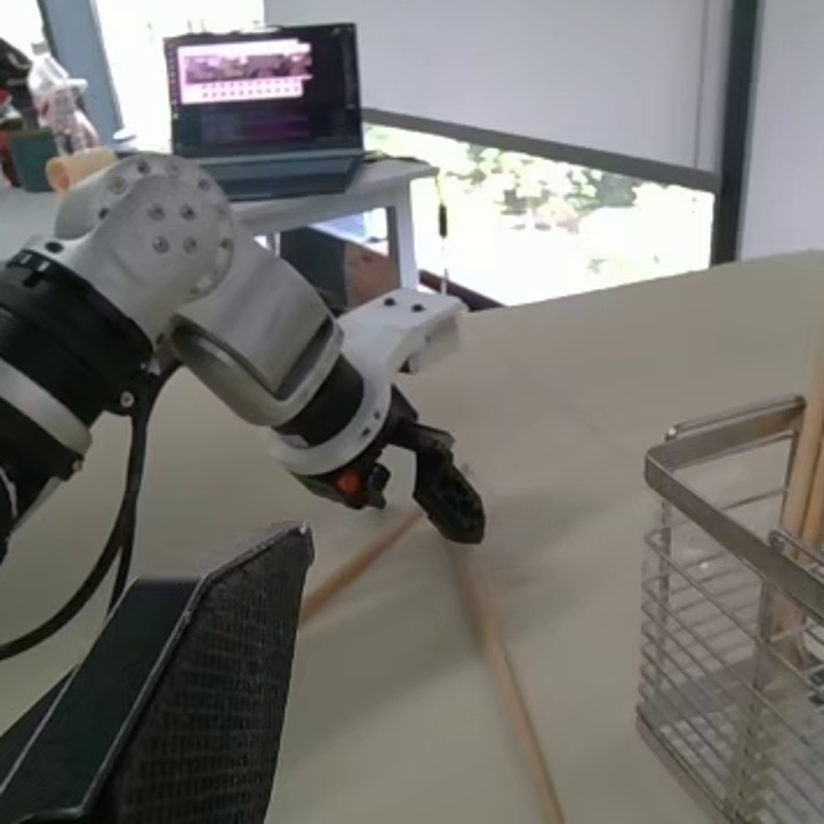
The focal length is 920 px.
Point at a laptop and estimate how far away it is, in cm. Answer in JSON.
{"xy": [265, 103], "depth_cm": 137.0}
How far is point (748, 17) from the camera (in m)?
1.109
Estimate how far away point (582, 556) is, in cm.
48.2
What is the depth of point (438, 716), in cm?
38.8
